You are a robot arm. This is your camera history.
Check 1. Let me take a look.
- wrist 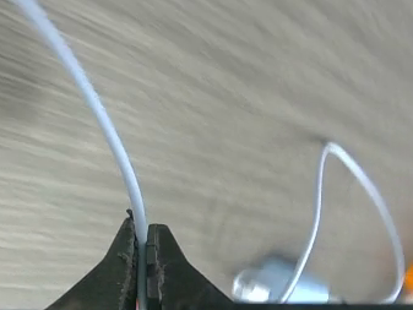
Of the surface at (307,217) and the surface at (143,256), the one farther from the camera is the surface at (307,217).
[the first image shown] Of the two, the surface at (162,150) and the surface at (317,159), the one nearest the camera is the surface at (162,150).
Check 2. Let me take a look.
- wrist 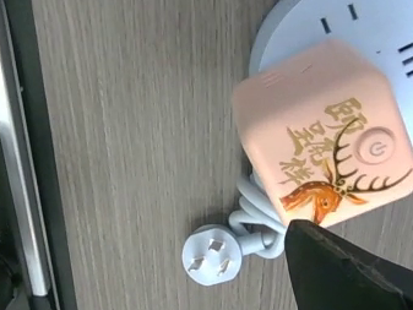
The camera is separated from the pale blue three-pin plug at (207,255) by 28.9 cm.
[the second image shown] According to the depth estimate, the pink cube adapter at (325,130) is 18.3 cm from the camera.
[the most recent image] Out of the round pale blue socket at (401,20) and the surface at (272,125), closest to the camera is the surface at (272,125).
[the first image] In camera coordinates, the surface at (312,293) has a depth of 33.8 cm.
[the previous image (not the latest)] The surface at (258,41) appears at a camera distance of 22.0 cm.
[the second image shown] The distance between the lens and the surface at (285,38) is 22.9 cm.
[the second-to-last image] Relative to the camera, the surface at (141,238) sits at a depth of 12.4 cm.
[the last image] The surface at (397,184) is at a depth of 19.4 cm.
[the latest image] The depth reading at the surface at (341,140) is 18.5 cm.
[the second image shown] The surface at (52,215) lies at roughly 31.0 cm from the camera.
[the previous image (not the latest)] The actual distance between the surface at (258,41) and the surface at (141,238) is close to 12.6 cm.
